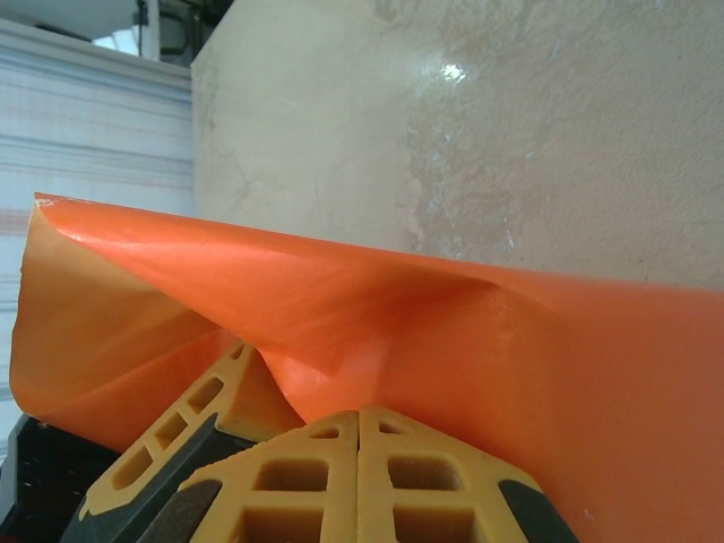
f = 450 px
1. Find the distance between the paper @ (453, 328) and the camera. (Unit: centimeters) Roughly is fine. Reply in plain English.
The camera sees the paper @ (453, 328) at a depth of 8 cm.
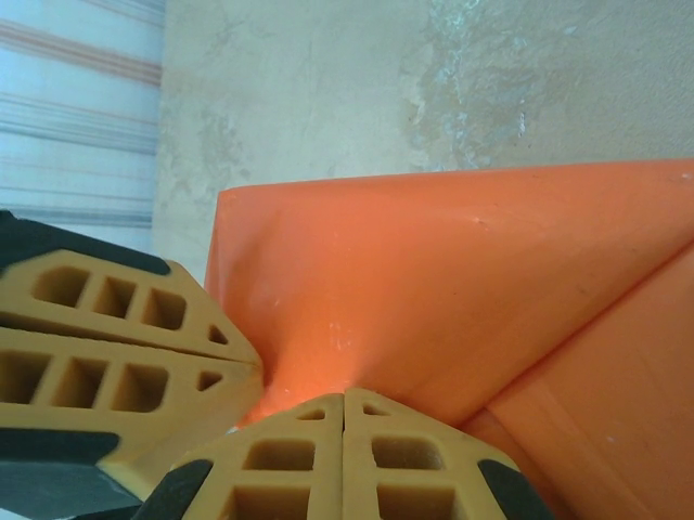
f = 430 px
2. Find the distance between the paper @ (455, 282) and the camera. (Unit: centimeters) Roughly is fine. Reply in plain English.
The camera sees the paper @ (455, 282) at a depth of 8 cm.
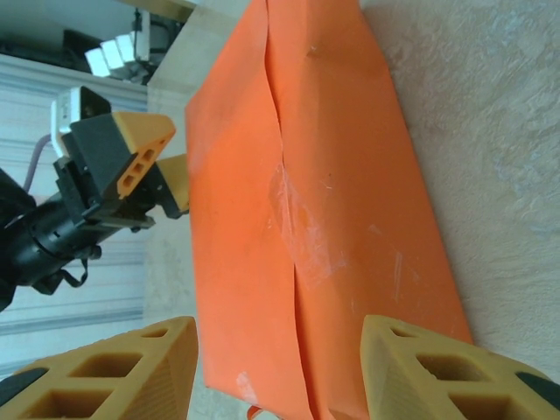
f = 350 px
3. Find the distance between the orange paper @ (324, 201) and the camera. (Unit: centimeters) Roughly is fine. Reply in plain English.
The camera sees the orange paper @ (324, 201) at a depth of 14 cm.
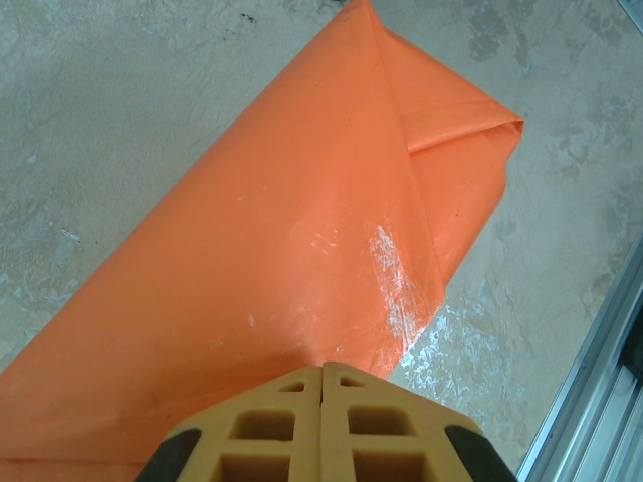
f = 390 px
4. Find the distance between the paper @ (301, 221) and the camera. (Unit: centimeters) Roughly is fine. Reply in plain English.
The camera sees the paper @ (301, 221) at a depth of 10 cm.
